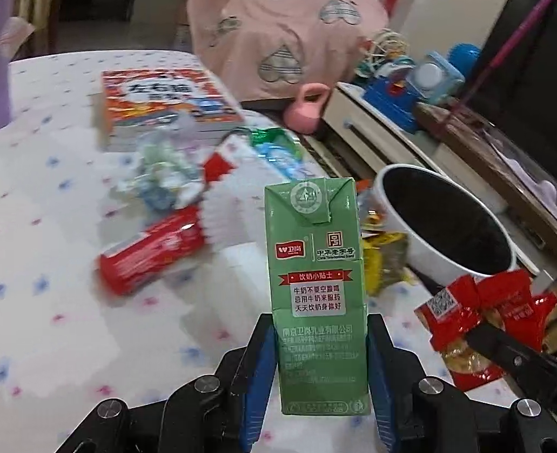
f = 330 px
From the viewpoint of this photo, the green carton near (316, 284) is 106 millimetres away.
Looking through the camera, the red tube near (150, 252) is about 211 millimetres away.
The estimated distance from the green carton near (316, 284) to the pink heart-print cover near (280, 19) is 1567 millimetres.
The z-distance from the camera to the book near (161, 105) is 354 millimetres.
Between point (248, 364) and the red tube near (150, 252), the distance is 148 millimetres.
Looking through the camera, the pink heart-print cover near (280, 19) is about 1332 millimetres away.
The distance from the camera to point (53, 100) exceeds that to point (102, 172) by 70 millimetres.
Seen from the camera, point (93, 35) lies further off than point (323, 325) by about 2061 millimetres.
